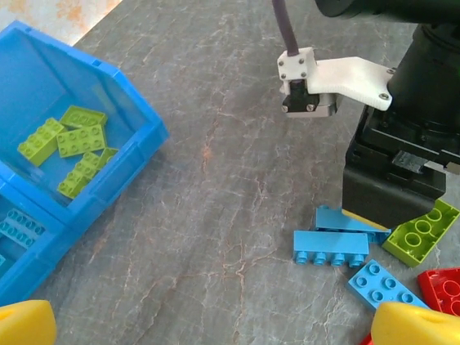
[request] For an observer opposite the camera and looking at it, does the red lego @ (447, 288) appear to the right of the light blue lego @ (372, 284)?
(A) no
(B) yes
[reply] (A)
[request] Pick true or false: in the wrist camera view, the gripper is to the right of the red lego @ (447, 288).
(A) false
(B) true
[reply] (A)
[request] Panning which way, right or left, would be sensible if you want the light blue lego @ (372, 284) centred in the shot?
(A) right
(B) left
[reply] (A)
